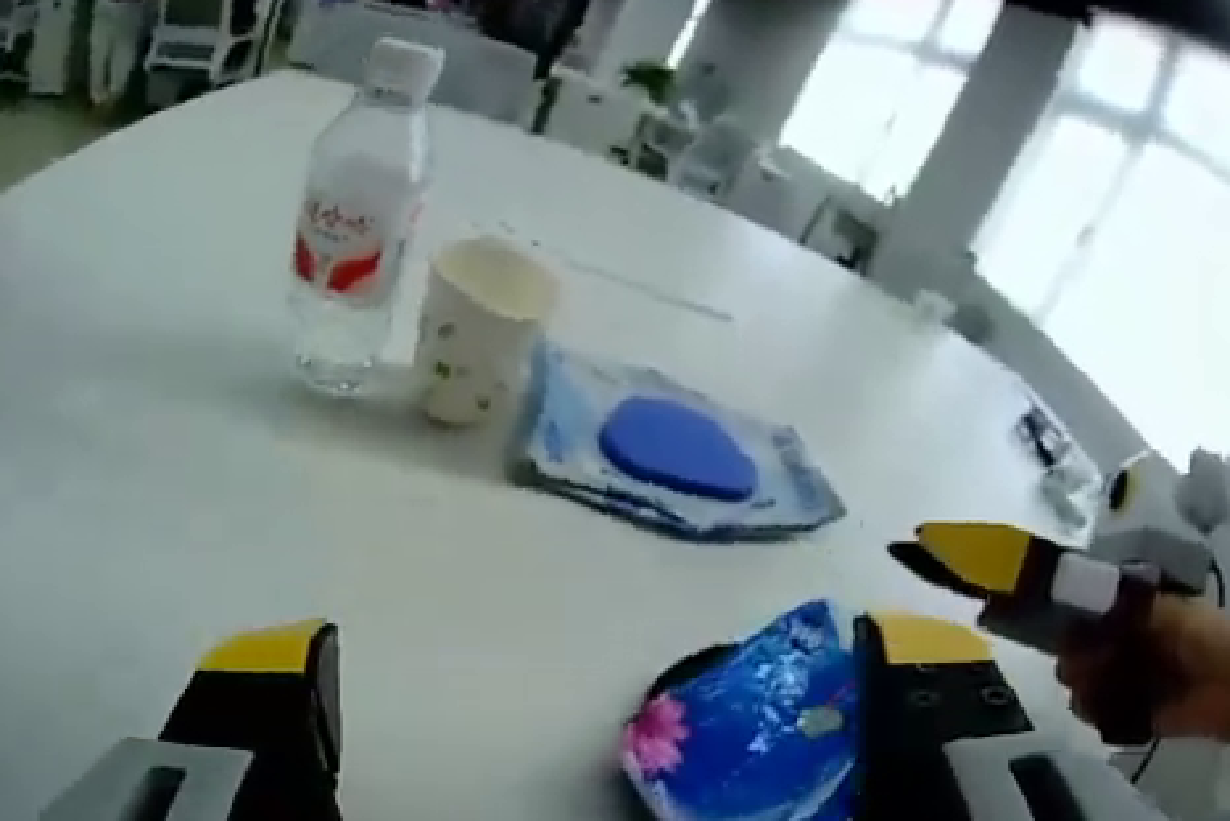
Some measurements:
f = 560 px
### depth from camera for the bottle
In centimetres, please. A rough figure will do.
21 centimetres.

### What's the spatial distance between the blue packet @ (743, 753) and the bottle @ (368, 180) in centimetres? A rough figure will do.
27 centimetres.

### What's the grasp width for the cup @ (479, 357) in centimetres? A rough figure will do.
6 centimetres.

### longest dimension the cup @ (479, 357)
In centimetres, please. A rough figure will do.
10 centimetres.

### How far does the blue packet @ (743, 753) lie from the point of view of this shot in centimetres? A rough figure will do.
17 centimetres.

